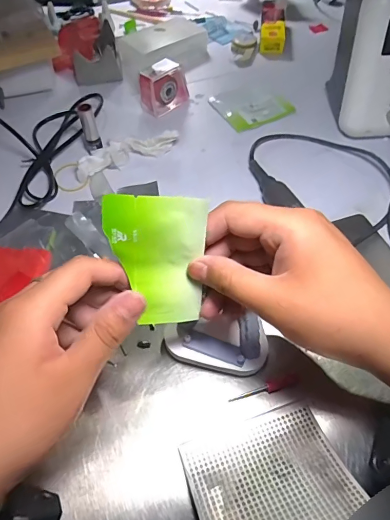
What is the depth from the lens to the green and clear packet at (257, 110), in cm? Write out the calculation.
Edges: (208, 100), (295, 111)
Real size across the line of sight ~ 11.5 cm
Apparent size = sqrt((295 - 208)**2 + (111 - 100)**2) = 88 px
Focal length ~ 400 px
Depth = focal length * real size / apparent size = 400 * 11.5 / 88 = 52.3 cm
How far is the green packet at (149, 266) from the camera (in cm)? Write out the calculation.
Edges: (154, 196), (154, 325)
Real size across the line of sight ~ 8.5 cm
Apparent size = 325 - 196 = 129 px
Depth = focal length * real size / apparent size = 400 * 8.5 / 129 = 26.4 cm
